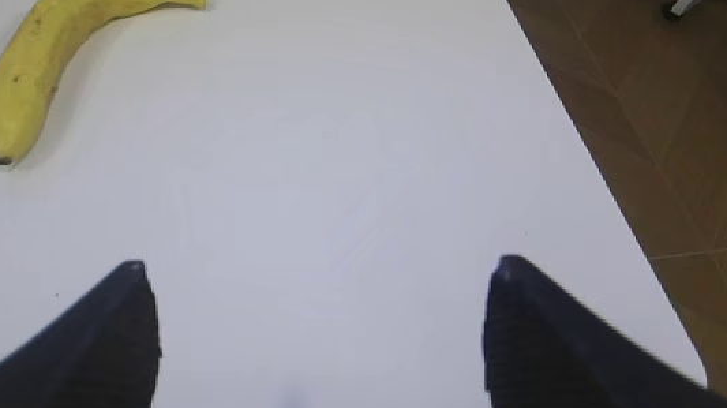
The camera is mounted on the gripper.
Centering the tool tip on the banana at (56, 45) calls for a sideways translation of 0.162 metres to the left.
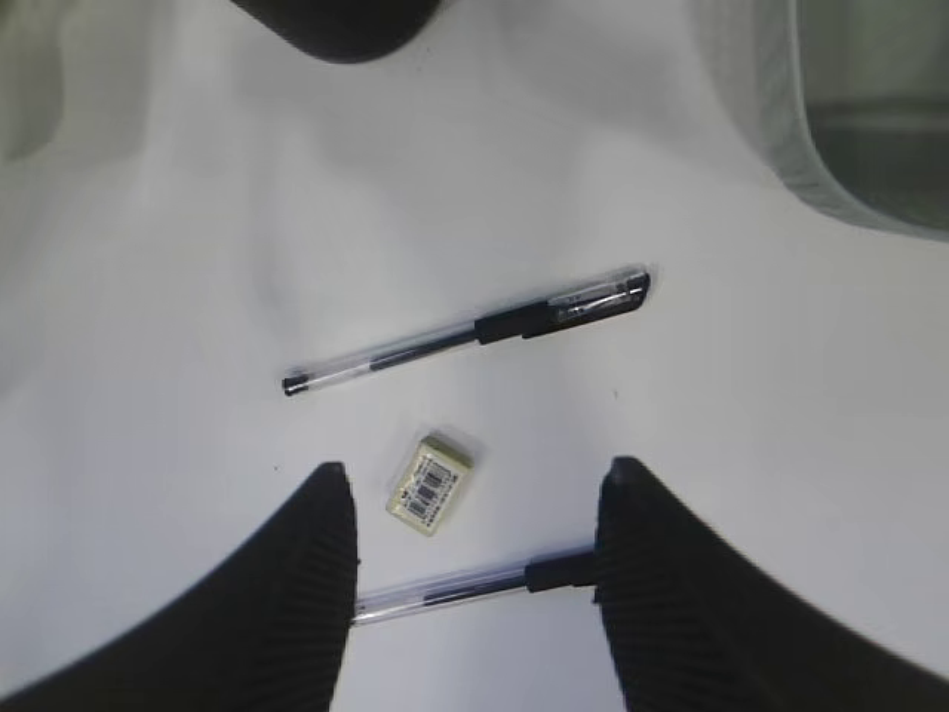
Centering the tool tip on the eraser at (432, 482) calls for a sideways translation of 0.013 metres to the left.
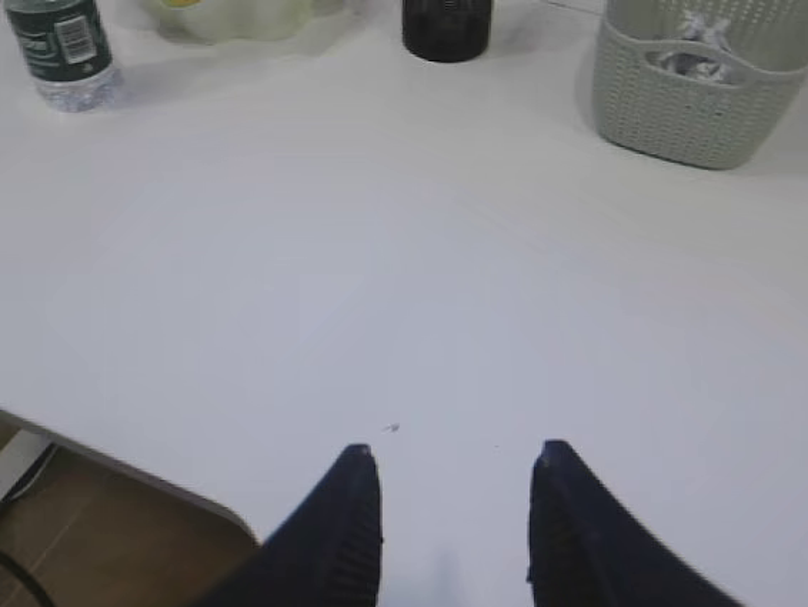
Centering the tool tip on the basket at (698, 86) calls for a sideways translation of 0.174 metres to the right.
